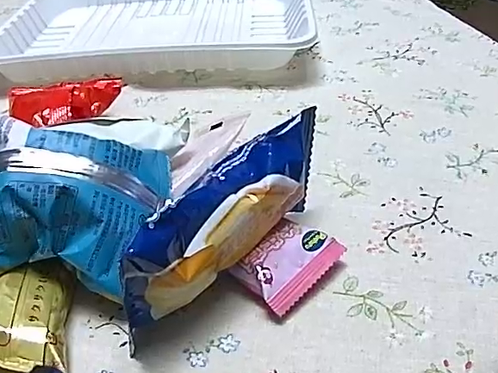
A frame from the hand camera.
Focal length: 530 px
To shift a zoomed-in viewing window from the gold packet located at [12, 326] over to the pale pink packet located at [295, 256], would the window move left or right?
right
Which vertical edge of the picture, right or left, is nearest to the gold packet located at [12, 326]?
left
